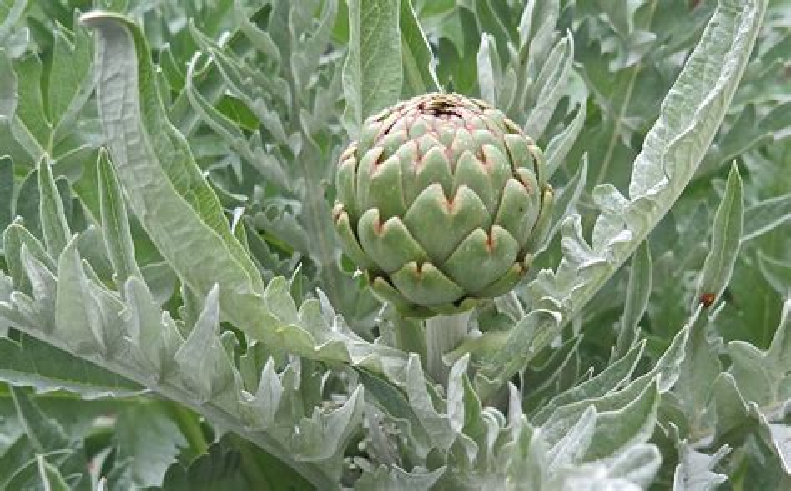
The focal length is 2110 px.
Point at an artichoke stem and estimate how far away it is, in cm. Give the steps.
Pixel: (444, 341)
Opposite edges: (433, 378), (453, 316)
Apparent size = √((453 - 433)² + (378 - 316)²) = 65 px
Actual size ≈ 3.1 cm
Distance from the camera = focal length × actual size / apparent size = 2110 × 3.1 / 65 = 100.6 cm
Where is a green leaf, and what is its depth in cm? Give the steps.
Pixel: (164, 171)
Opposite edges: (90, 17), (237, 318)
Apparent size = √((237 - 90)² + (318 - 17)²) = 335 px
Actual size ≈ 14.3 cm
Distance from the camera = focal length × actual size / apparent size = 2110 × 14.3 / 335 = 90.1 cm
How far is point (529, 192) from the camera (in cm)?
93.7
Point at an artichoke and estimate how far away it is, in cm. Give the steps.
Pixel: (441, 202)
Opposite edges: (426, 316), (456, 94)
Apparent size = √((456 - 426)² + (316 - 94)²) = 224 px
Actual size ≈ 9.9 cm
Distance from the camera = focal length × actual size / apparent size = 2110 × 9.9 / 224 = 93.3 cm
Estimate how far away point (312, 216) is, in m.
1.22
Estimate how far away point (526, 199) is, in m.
0.93
